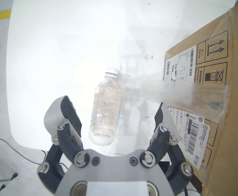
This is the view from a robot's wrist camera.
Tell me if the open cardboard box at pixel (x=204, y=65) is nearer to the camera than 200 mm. yep
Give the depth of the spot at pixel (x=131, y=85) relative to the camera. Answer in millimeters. 243 mm
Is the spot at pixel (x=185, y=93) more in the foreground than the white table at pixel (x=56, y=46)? yep
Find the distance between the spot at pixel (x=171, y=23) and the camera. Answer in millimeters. 220 mm
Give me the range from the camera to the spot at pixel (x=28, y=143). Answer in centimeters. 26.6 cm
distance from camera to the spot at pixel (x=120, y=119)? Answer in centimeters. 25.7 cm
